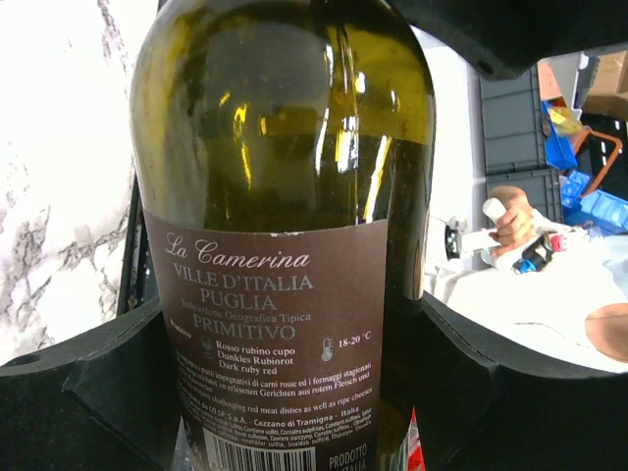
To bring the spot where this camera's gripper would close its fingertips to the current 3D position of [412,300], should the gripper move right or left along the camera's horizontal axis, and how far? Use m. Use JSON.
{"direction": "right", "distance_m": 0.030}

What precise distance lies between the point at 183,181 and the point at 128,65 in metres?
0.279

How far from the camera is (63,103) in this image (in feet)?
0.810

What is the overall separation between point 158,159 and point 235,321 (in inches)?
1.39

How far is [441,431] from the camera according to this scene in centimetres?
9.6

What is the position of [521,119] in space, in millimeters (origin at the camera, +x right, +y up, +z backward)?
(1010, 599, -1885)

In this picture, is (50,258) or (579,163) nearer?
(50,258)

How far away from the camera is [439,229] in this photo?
958mm

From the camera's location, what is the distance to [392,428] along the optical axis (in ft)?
0.336

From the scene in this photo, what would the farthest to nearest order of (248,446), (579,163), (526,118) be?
(526,118) → (579,163) → (248,446)

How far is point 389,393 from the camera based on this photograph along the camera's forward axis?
96 mm

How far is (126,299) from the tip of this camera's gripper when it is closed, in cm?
18.9

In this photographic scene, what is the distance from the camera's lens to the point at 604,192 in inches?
58.12

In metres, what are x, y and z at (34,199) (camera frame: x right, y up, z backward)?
(-0.170, 0.024, -0.229)

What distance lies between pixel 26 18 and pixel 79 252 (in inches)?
5.72

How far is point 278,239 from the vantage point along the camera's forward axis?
70 mm

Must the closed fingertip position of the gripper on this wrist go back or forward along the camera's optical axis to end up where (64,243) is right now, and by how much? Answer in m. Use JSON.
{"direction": "forward", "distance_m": 0.093}

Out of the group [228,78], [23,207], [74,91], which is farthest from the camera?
[74,91]

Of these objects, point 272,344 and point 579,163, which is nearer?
point 272,344

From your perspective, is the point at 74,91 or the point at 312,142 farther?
the point at 74,91

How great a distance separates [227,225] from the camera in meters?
0.071

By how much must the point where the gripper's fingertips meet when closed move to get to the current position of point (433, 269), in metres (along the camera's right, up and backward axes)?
(0.300, -0.054, -0.823)

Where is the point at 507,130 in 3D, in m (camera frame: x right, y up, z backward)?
(0.958, 0.550, -1.920)

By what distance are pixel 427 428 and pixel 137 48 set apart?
1.083 ft

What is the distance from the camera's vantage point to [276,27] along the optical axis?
0.225ft

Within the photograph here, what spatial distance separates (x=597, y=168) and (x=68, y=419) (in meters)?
2.075

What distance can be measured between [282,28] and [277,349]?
0.061 metres
